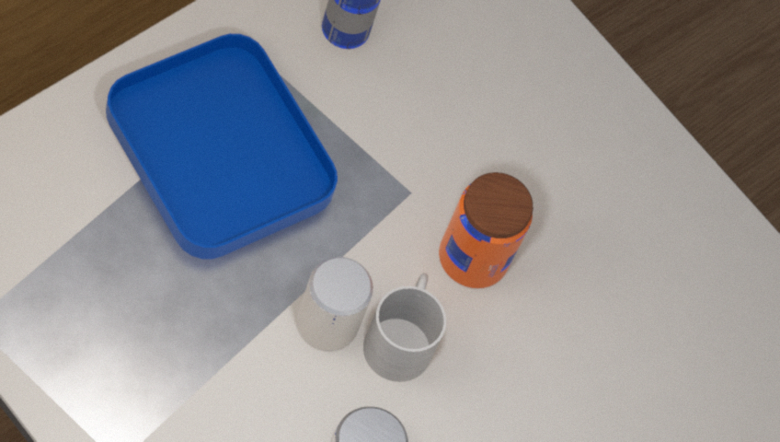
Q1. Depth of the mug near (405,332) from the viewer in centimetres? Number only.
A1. 275

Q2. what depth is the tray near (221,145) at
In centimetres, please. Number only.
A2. 282

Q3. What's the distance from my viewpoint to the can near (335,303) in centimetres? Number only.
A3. 263

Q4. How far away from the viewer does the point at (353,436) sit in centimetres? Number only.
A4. 265

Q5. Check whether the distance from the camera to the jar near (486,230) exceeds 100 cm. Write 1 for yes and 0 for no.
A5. 1

